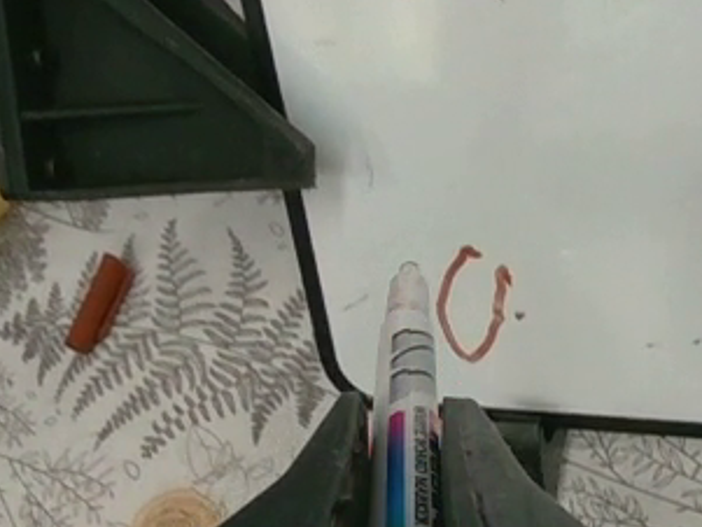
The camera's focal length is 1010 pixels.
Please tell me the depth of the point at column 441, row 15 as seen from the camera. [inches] 10.4 in.
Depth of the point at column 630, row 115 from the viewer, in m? 0.256 m from the camera.
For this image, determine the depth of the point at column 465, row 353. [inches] About 12.2 in from the camera.
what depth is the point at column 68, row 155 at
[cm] It's roughly 29.8 cm from the lens.
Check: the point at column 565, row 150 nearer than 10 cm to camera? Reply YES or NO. NO
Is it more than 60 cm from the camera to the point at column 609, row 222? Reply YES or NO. NO
